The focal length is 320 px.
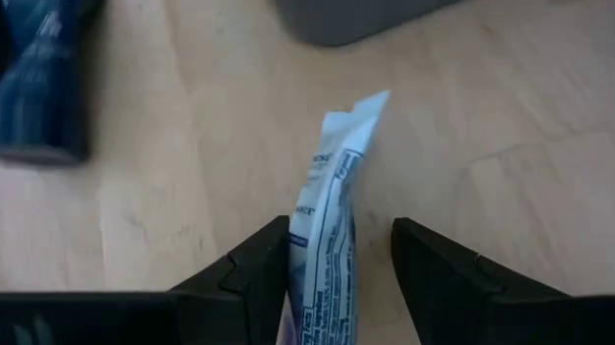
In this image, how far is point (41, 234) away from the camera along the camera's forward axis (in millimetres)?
122

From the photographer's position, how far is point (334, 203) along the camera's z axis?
0.279 ft

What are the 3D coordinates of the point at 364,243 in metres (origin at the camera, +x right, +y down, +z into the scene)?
(0.019, 0.023, 0.106)

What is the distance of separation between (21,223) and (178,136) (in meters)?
0.072

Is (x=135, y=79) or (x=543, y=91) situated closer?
(x=543, y=91)

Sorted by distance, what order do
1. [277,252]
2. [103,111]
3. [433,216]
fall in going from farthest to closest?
[103,111] → [433,216] → [277,252]

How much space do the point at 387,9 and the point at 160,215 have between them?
0.111m

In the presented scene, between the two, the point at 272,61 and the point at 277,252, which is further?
the point at 272,61

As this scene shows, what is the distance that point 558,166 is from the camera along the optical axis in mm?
101

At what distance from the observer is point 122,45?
13.0 centimetres

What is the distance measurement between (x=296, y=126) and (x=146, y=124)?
0.059 metres

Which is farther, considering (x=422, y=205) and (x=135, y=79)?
(x=135, y=79)

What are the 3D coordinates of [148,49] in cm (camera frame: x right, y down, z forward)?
(-6.4, -5.0, 12.8)

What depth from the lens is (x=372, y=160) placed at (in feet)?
0.359

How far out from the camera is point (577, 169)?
0.329ft

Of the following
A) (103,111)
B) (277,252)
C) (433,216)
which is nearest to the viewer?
(277,252)

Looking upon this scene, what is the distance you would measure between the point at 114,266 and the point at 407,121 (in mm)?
118

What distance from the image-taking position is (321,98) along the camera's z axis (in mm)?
115

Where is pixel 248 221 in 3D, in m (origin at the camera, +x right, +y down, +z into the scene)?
(-0.021, 0.017, 0.112)

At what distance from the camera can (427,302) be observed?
0.254ft

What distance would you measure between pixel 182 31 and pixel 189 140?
45 millimetres

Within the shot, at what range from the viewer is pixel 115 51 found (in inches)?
5.13

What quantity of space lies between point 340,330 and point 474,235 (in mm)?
53
